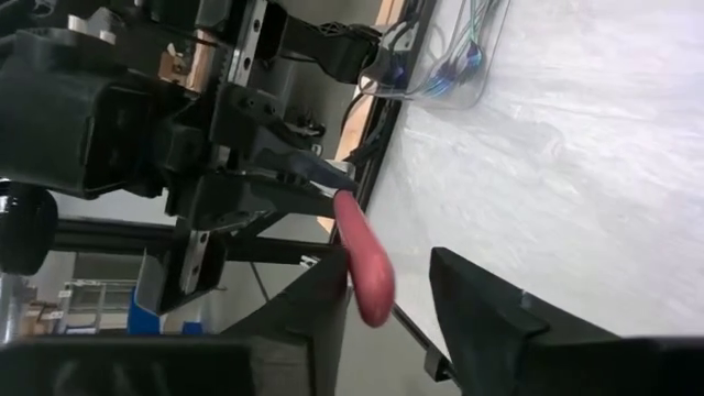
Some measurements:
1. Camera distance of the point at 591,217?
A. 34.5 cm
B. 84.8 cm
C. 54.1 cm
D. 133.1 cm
A
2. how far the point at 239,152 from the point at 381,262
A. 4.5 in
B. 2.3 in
A
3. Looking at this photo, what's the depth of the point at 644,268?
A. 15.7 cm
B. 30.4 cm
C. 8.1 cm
B
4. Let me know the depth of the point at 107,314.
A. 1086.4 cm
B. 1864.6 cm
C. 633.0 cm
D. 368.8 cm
D
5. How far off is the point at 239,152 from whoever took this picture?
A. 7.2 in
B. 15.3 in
A
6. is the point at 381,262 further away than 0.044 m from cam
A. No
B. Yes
B
